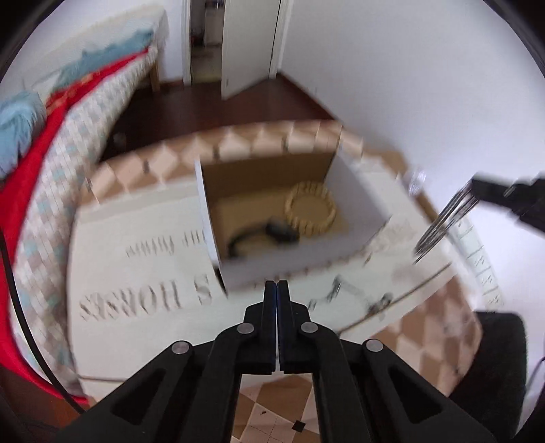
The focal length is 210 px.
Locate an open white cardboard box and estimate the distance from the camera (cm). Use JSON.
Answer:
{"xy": [360, 191], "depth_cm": 23.0}

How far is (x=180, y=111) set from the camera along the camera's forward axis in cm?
119.4

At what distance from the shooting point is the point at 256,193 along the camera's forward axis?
27.8cm

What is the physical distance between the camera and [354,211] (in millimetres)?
252

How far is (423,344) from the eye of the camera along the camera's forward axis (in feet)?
0.634

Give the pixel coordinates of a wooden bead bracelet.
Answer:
(311,211)

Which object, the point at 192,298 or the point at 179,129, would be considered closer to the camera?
the point at 192,298

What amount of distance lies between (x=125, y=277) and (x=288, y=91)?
6.279 ft

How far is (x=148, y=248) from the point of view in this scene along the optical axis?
21.7 cm

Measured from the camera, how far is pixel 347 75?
0.951m

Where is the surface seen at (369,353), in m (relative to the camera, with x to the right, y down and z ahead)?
(0.034, 0.043, 0.059)

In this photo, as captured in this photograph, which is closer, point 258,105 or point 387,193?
point 387,193

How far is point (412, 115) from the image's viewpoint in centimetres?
67.6

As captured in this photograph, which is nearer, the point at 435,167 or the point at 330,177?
the point at 330,177

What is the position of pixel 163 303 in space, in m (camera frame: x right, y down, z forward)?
(-0.117, 0.076, 0.190)

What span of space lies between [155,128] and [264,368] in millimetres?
1435

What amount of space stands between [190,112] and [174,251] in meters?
1.357

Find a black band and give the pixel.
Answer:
(267, 231)

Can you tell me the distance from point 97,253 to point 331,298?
30.0cm

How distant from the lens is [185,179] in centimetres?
27.9
